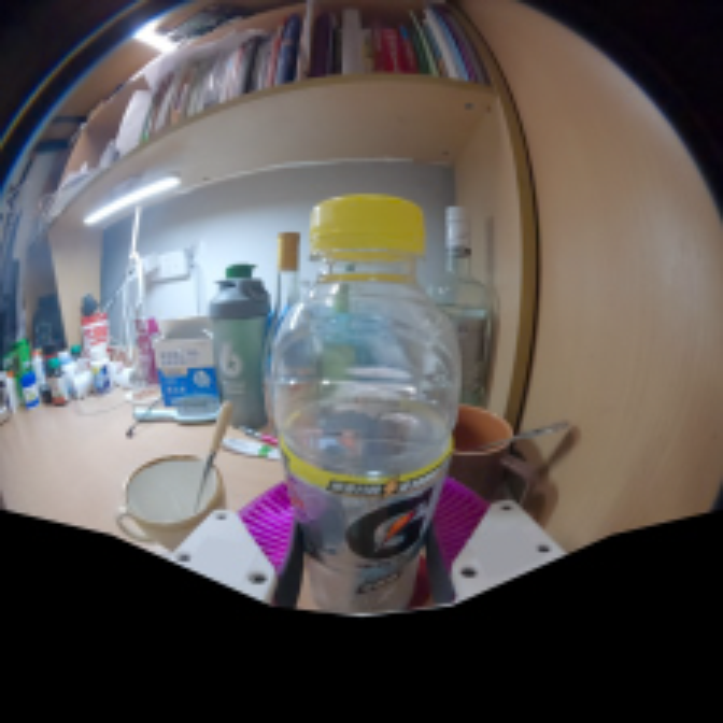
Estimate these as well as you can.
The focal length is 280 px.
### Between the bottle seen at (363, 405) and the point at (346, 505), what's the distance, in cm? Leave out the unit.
3.1

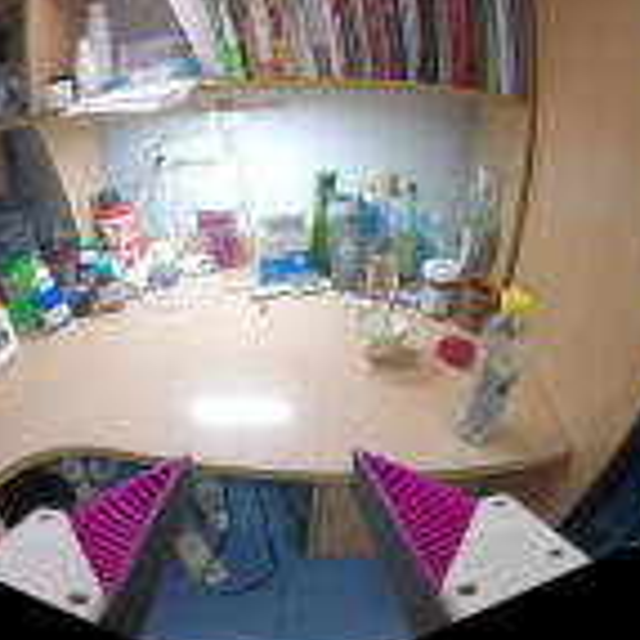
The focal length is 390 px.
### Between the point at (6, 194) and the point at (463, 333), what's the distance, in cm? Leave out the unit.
122.8

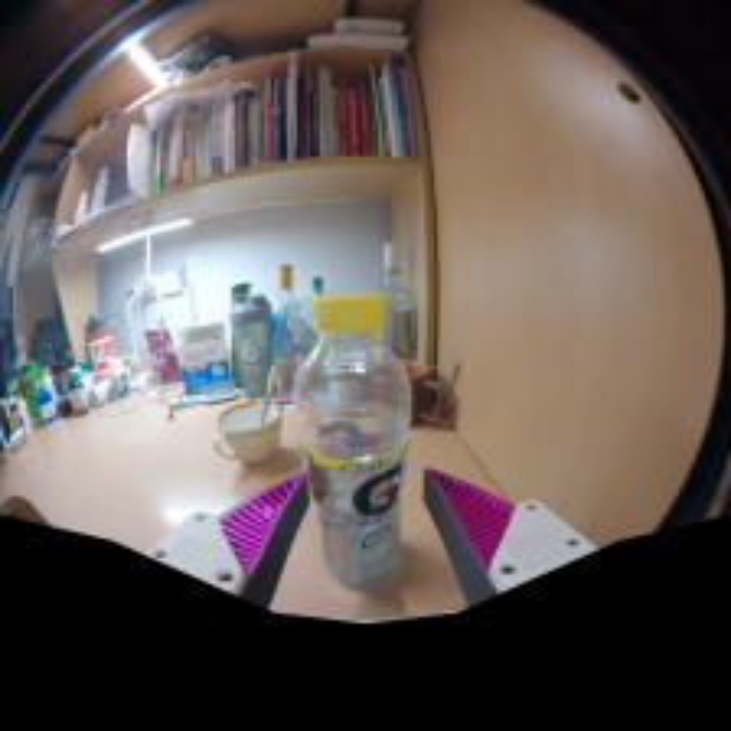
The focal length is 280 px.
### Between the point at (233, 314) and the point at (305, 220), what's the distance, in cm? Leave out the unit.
42.0

